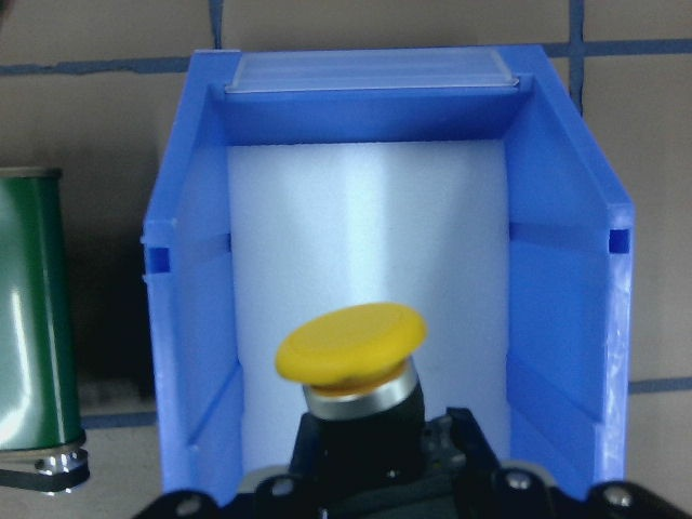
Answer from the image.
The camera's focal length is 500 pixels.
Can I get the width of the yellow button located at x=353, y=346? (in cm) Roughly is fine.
4 centimetres
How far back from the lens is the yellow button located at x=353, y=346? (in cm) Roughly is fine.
14 centimetres
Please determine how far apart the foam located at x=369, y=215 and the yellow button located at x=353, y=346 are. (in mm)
182 millimetres
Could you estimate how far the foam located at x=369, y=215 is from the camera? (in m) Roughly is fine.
0.31 metres
